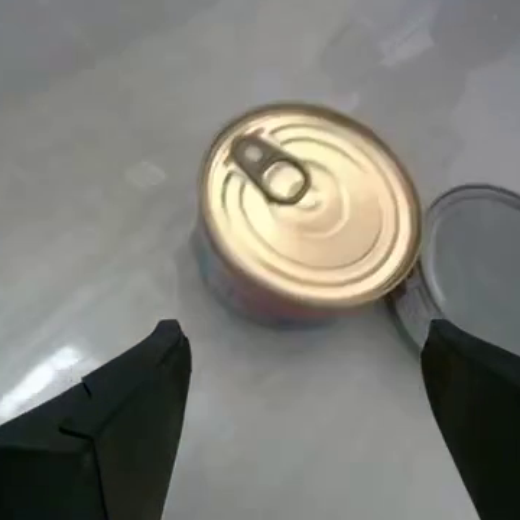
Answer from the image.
Prompt: how far away is the silver-topped tin at x=510, y=275 from the camera in this shot
(in cm) Number only.
Response: 19.0

Prompt: Euclidean distance, fingertips → the gold-topped tin at x=311, y=210? (in cm) Number only.
Response: 7.0

Prompt: The silver-topped tin at x=510, y=275 is to the right of the end effector, true? Answer yes or no.
Response: Yes.

